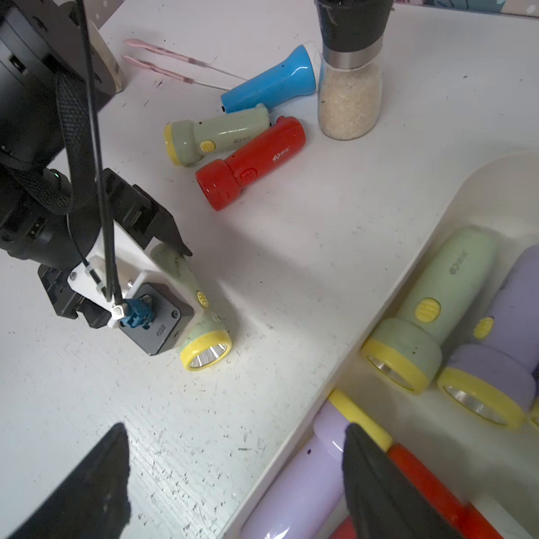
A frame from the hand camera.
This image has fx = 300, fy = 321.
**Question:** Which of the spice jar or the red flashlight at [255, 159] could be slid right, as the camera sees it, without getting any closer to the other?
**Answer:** the spice jar

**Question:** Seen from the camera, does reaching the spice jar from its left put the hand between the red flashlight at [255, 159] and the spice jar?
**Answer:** yes

